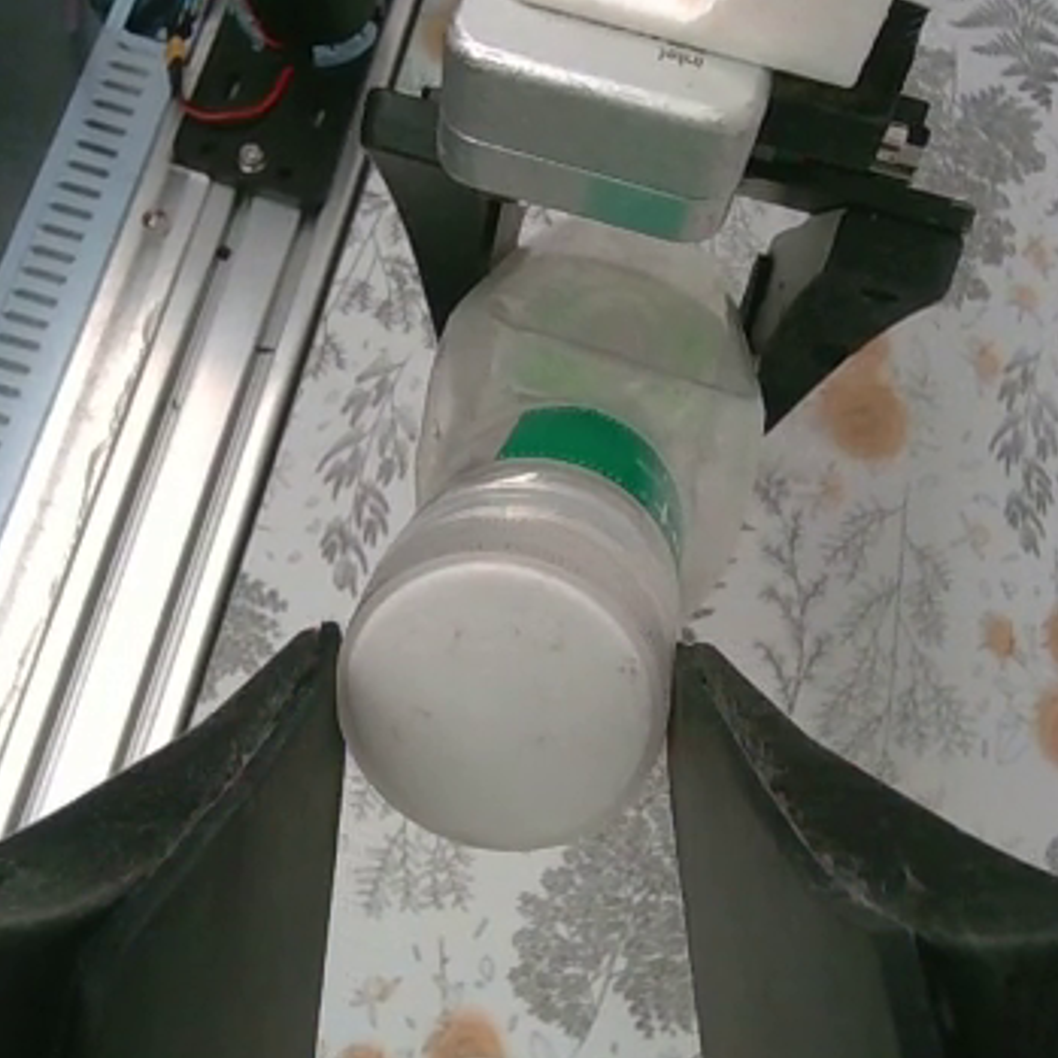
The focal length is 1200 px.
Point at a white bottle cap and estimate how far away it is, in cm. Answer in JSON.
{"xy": [507, 653], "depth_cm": 13.6}
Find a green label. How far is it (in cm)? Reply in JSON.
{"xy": [589, 441], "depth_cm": 17.3}
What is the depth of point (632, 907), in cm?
48.1
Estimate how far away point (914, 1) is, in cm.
13.8
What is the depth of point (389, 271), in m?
0.540
